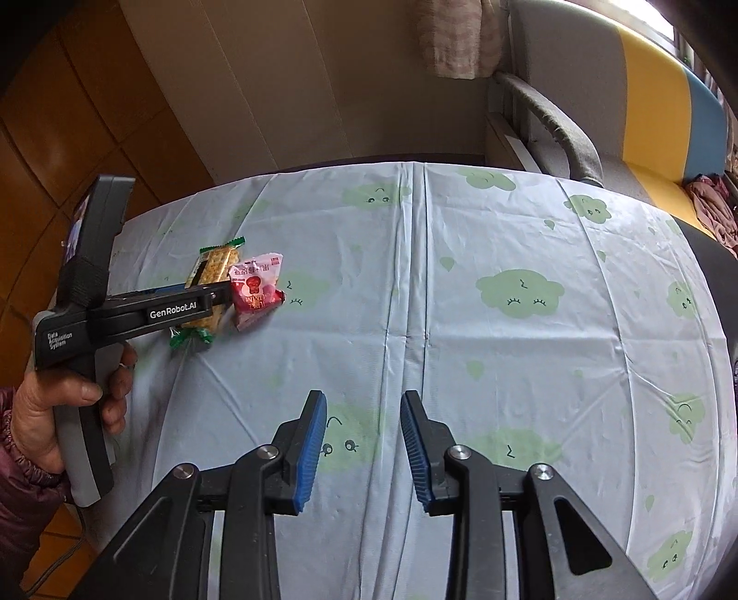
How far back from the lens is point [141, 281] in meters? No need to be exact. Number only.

0.29

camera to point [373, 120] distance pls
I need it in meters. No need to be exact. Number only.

0.95

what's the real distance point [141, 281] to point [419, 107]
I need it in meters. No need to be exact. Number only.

1.10

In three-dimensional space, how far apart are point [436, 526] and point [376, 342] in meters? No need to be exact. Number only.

0.12

